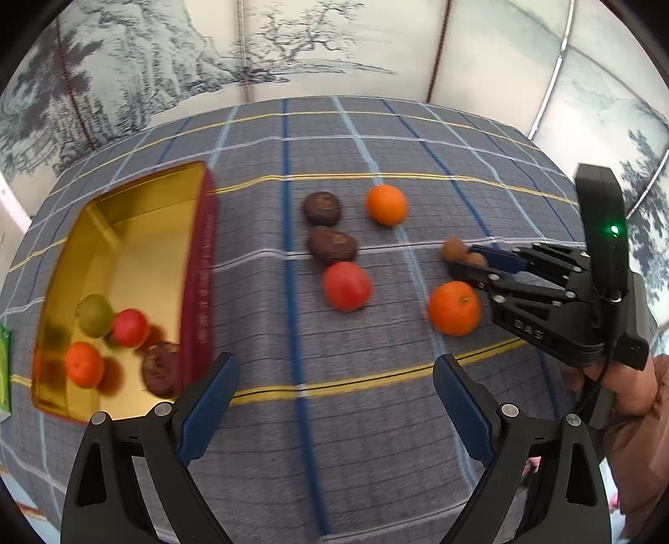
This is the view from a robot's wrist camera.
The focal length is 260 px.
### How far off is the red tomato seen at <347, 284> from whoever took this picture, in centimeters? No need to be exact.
It's 17 cm away.

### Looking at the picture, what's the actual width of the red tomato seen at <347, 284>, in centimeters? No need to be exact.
Somewhere near 3 cm.

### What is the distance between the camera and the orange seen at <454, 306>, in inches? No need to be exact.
It's roughly 6 in from the lens.

